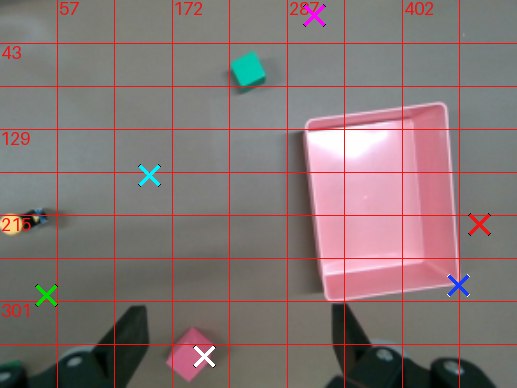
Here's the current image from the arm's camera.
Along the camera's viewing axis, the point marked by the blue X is 655 mm out.
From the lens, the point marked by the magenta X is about 605 mm away.
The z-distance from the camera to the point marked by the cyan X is 633 mm.
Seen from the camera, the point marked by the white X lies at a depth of 602 mm.
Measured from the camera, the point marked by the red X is 643 mm away.
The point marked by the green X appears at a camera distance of 653 mm.
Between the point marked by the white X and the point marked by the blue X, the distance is 545 mm.
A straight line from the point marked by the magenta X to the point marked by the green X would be 793 mm long.
